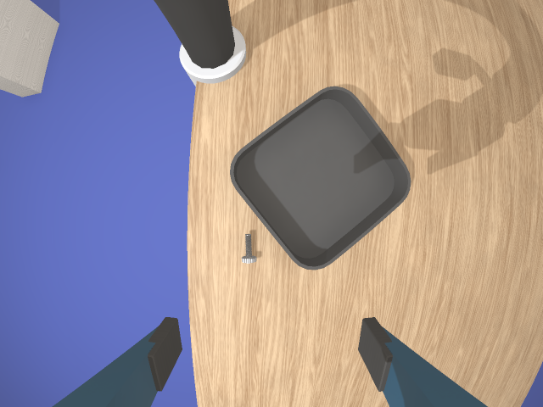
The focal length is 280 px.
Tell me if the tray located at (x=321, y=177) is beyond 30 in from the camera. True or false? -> False.
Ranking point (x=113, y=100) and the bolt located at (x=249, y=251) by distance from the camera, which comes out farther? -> Point (x=113, y=100).
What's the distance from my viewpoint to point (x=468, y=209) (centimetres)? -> 36.7 cm.
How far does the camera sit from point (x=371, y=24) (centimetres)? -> 34.3 cm.
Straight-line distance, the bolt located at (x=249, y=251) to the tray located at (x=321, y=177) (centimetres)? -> 13.2 cm.
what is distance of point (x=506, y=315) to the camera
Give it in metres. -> 0.387 m.
